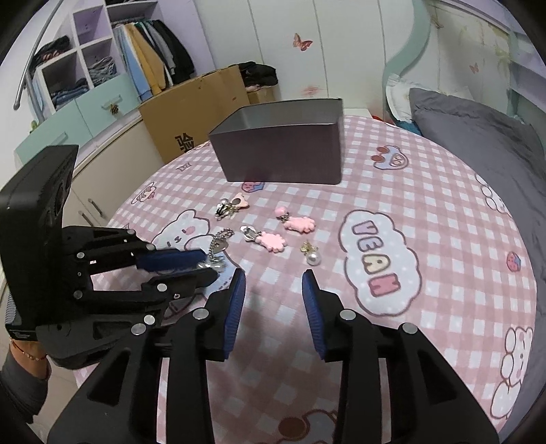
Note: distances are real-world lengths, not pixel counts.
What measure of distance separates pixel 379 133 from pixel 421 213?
169 millimetres

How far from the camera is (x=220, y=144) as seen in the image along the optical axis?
21.7cm

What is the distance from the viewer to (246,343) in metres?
0.121

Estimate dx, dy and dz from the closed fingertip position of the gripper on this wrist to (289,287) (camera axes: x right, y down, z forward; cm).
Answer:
(1.1, 0.9, 1.5)

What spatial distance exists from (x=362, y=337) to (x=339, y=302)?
2.7 cm

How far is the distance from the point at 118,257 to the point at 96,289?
12.1cm

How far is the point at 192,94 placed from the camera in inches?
26.59

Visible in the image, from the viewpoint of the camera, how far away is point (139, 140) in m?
0.838

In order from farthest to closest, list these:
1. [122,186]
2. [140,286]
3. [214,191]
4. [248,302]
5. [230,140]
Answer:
1. [122,186]
2. [214,191]
3. [230,140]
4. [140,286]
5. [248,302]

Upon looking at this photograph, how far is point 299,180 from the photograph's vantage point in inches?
8.70

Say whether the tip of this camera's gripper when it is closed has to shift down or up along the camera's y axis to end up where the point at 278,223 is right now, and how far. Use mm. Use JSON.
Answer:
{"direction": "up", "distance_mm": 36}

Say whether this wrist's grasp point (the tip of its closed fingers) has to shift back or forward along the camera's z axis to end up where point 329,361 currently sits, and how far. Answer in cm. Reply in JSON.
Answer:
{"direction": "back", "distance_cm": 6.4}

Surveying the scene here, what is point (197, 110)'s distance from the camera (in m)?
0.734

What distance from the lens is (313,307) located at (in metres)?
0.090

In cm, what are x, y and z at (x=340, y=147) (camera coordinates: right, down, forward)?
(6.5, -7.1, 18.3)

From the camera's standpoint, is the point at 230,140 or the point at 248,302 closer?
the point at 248,302

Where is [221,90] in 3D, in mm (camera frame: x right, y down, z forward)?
(-210, -544, 730)

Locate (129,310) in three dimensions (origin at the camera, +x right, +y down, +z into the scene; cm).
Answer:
(-8.3, 5.1, 9.5)

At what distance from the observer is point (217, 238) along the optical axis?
192 mm

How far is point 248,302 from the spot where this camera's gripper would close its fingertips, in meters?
0.030

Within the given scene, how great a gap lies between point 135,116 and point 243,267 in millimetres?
1166

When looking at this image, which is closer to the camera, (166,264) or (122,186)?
(166,264)

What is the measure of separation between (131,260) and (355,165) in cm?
24.2

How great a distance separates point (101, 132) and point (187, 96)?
488mm

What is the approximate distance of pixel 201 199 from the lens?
242mm

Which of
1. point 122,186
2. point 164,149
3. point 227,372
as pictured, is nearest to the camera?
point 227,372

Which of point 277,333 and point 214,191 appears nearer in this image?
point 277,333
